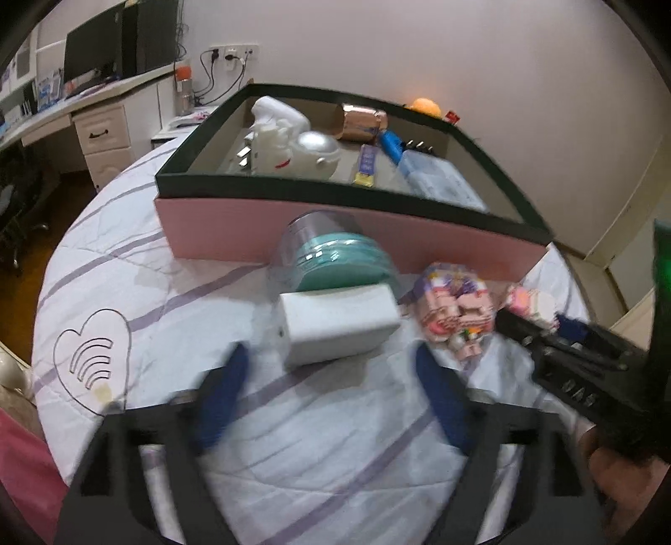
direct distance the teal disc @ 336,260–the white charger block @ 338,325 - 2.6 centimetres
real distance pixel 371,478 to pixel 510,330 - 12.8 centimetres
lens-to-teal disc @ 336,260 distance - 10.5 centimetres
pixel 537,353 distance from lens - 10.1 centimetres
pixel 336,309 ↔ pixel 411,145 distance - 23.3 centimetres
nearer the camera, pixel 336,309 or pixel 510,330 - Pixel 336,309
